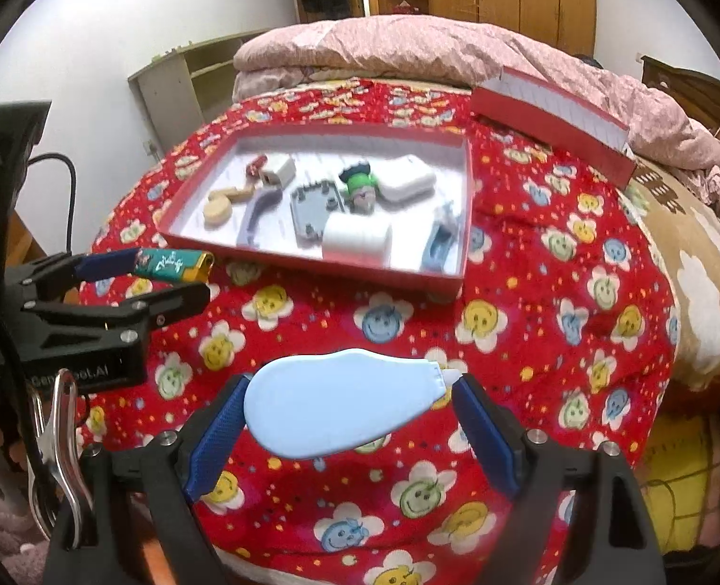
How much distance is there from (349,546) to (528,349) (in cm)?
17.0

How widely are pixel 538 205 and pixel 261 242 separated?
0.26 m

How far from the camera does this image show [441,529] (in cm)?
12.6

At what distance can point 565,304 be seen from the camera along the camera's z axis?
0.19 metres

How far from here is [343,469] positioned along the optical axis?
157mm

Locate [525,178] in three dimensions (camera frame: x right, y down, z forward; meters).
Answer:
(0.171, -0.118, 0.251)

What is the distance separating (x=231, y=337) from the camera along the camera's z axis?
20.4cm

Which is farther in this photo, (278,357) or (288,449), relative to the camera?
(278,357)

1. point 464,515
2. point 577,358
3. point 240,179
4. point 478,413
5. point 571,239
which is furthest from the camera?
point 240,179

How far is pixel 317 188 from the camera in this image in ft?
0.86

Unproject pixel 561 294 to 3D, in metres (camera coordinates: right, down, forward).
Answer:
(0.158, 0.000, 0.190)

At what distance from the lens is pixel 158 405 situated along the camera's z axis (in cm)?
18.1

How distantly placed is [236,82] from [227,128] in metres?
0.54

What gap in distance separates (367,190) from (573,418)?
0.797 feet

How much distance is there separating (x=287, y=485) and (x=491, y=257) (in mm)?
224

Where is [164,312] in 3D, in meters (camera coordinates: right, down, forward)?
(-0.088, 0.008, 0.110)

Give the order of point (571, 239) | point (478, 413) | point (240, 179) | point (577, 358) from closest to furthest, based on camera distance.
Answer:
point (478, 413) → point (577, 358) → point (571, 239) → point (240, 179)

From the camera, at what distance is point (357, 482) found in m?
0.15

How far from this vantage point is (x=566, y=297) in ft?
0.62

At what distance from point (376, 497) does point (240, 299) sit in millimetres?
175

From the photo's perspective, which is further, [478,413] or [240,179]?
[240,179]

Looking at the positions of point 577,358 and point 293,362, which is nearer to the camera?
point 293,362

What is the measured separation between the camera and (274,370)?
10.2 centimetres
